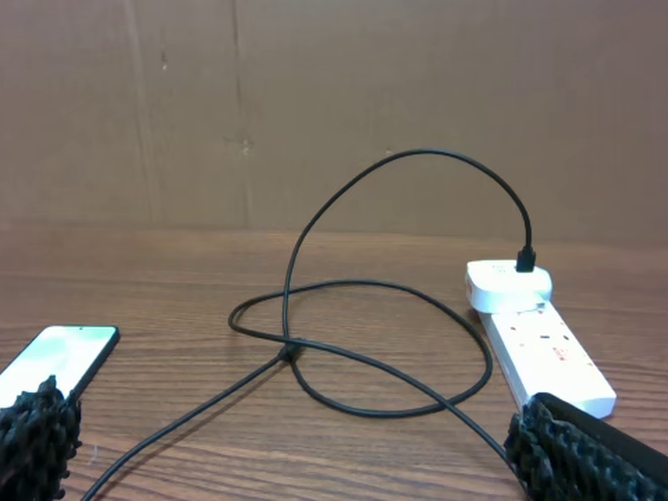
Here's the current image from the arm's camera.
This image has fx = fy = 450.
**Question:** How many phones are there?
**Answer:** One

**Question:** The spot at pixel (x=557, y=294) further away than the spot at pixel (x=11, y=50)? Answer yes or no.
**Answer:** No.

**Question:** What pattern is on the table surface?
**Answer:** Brown wood grain

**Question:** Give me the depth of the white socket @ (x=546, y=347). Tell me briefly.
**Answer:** It's roughly 0.368 m from the lens.

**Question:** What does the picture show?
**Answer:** A black cable loops across a wooden table from a white plug on a white power strip, with a phone-like device at the left and dark gripper fingers at the lower edges.

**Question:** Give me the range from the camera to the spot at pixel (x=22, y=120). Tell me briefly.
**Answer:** Roughly 0.614 m.

